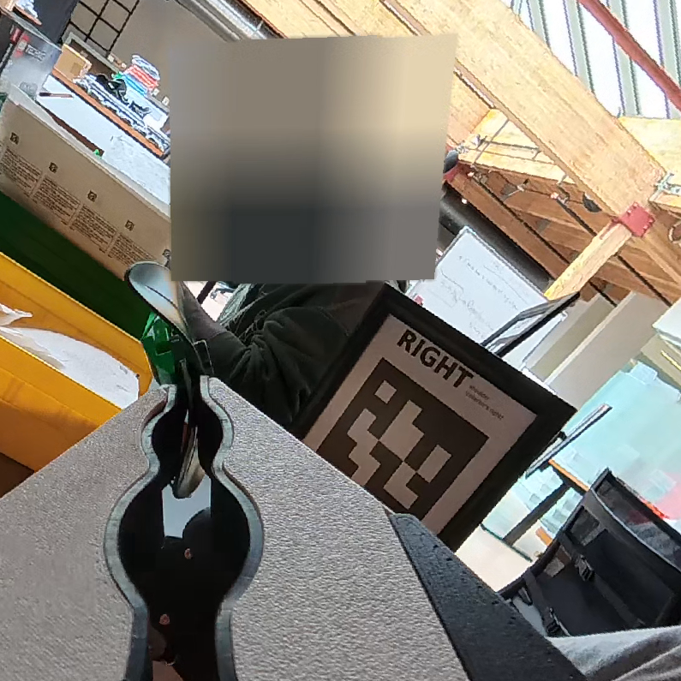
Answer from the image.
pixel (262, 389) range from camera ... 1109 mm.
pixel (44, 276) z-depth ... 852 mm.
pixel (4, 653) or pixel (56, 108) in front ... Pixel (4, 653).
pixel (84, 421) depth value ... 566 mm.
direct distance pixel (44, 276)–pixel (262, 389) ... 395 mm.
